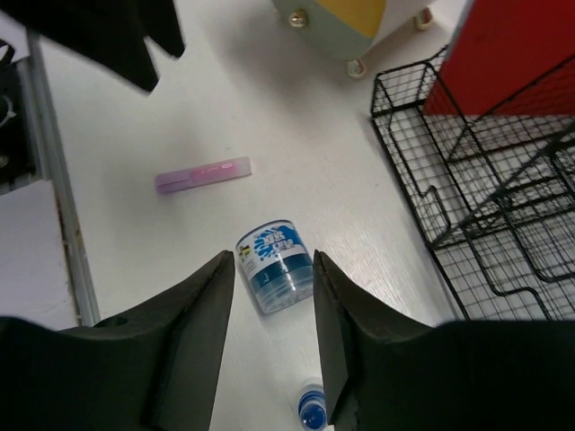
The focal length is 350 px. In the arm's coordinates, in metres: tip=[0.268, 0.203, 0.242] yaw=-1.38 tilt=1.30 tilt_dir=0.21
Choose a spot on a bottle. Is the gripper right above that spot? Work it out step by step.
Bottle: at (312, 413)
Spot straight below the gripper: (299, 326)
Offset right in the image ≈ 0.013 m
Offset up in the image ≈ -0.068 m
Image right, in the arm's axes = (cos(yaw), sin(yaw)) = (cos(-1.38), sin(-1.38)) = (0.190, -0.982)
Image up, in the arm's axes = (-sin(yaw), cos(yaw)) = (0.982, 0.190)
Move = offset right × image right + offset up × image up = 0.013 × (0.190, -0.982) + (-0.068) × (0.982, 0.190) = (-0.064, -0.026) m
New position = tip + move = (0.268, 0.203) + (-0.064, -0.026) = (0.204, 0.177) m
Distance to move = √((-0.064)² + (-0.026)²) = 0.069 m
Lined up (within 0.02 m)? 0.069 ≥ 0.02, so no
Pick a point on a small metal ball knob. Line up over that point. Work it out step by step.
Small metal ball knob: at (298, 18)
Spot straight below the gripper: (299, 326)
Offset right in the image ≈ 0.005 m
Offset up in the image ≈ 0.357 m
Image right, in the arm's axes = (cos(yaw), sin(yaw)) = (cos(-1.38), sin(-1.38)) = (0.190, -0.982)
Image up, in the arm's axes = (-sin(yaw), cos(yaw)) = (0.982, 0.190)
Move = offset right × image right + offset up × image up = 0.005 × (0.190, -0.982) + 0.357 × (0.982, 0.190) = (0.352, 0.063) m
New position = tip + move = (0.268, 0.203) + (0.352, 0.063) = (0.620, 0.266) m
Distance to move = √(0.352² + 0.063²) = 0.358 m
Lined up already (within 0.02 m)? 0.358 ≥ 0.02, so no
